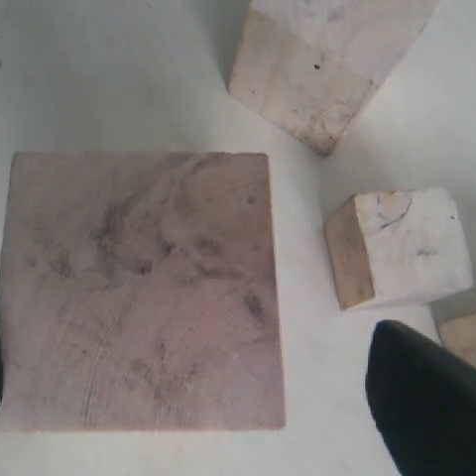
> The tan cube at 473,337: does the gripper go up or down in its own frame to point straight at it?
down
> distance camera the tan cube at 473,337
0.204 metres
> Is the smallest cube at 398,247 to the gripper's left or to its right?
right
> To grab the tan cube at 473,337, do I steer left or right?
right
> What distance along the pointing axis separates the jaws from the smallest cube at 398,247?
0.067 metres
